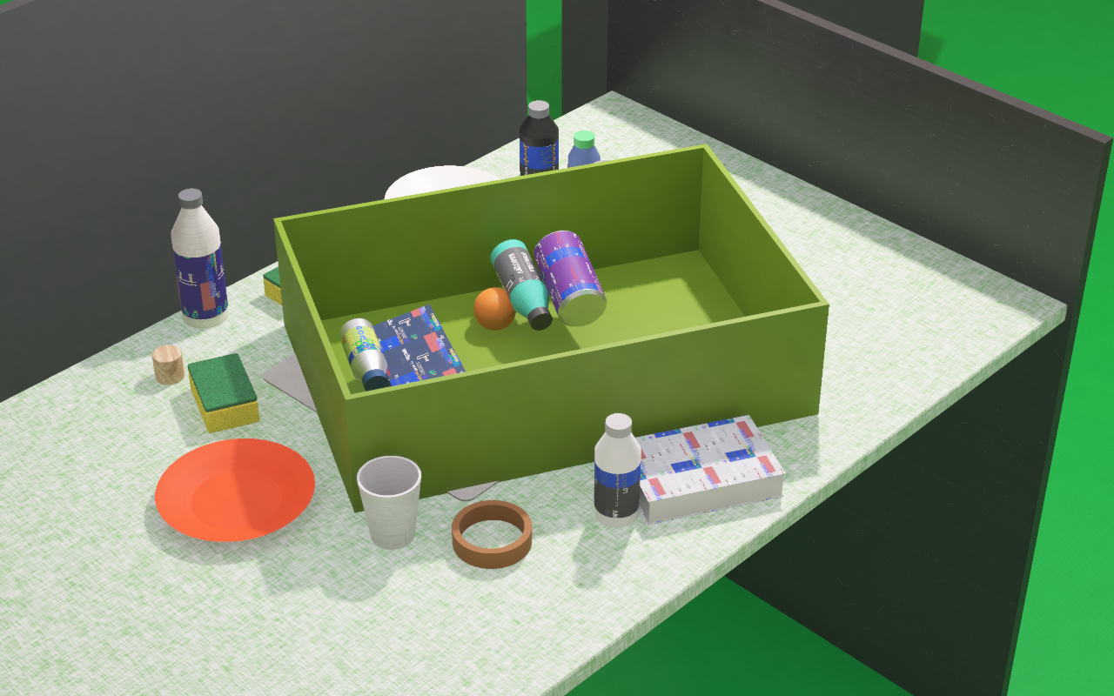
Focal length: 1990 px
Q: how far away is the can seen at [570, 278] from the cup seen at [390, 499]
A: approx 1.5 feet
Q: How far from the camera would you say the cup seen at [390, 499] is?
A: Depth: 7.4 feet.
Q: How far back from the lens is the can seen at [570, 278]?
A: Somewhere near 8.4 feet.
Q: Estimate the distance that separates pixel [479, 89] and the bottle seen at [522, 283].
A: Roughly 2.5 feet in a straight line.
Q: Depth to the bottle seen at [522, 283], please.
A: It's 8.5 feet away.
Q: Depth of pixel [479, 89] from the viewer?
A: Roughly 10.8 feet from the viewpoint.
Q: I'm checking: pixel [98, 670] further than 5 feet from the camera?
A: yes
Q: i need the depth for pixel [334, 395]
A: Somewhere near 7.7 feet.
